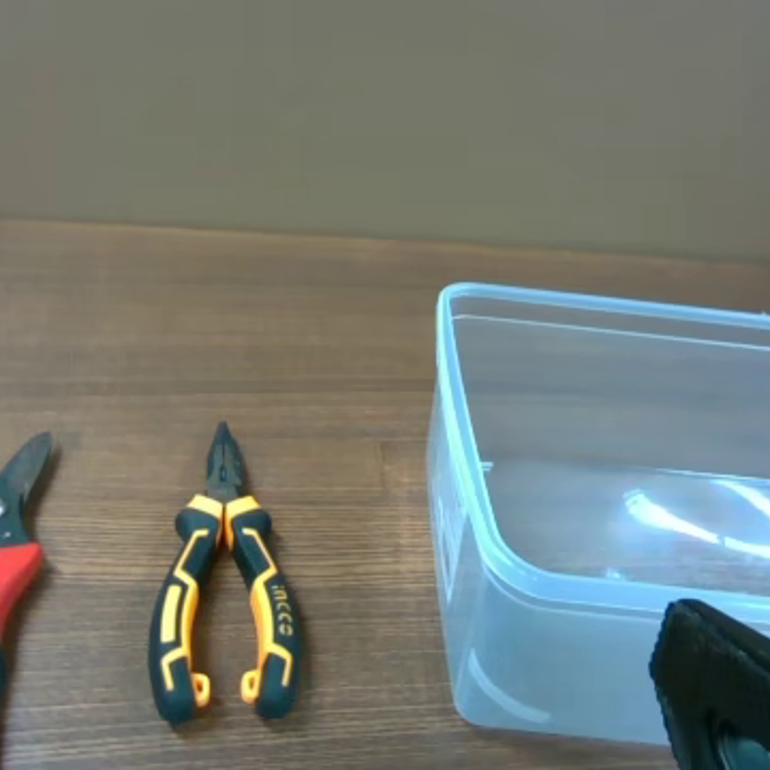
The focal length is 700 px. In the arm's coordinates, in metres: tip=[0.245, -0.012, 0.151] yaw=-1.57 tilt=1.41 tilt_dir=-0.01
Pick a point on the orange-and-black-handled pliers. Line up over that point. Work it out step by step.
Orange-and-black-handled pliers: pixel (219, 520)
Where the gripper would land: below the picture
Offset right in the picture ≈ -0.037 m
Offset up in the picture ≈ 0.156 m
Picture right, in the arm's axes = (cos(yaw), sin(yaw)) = (cos(-1.57), sin(-1.57)) = (0.001, -1.000)
Picture up, in the arm's axes = (-sin(yaw), cos(yaw)) = (1.000, 0.001)
Move = offset right · picture right + offset up · picture up = -0.037 · (0.001, -1.000) + 0.156 · (1.000, 0.001) = (0.156, 0.037) m
Goal = tip + move = (0.245, -0.012) + (0.156, 0.037) = (0.401, 0.025) m
Length of the move = √(0.156² + 0.037²) = 0.160 m
Lined up before moving (within 0.02 m)? 0.160 ≥ 0.02, so no
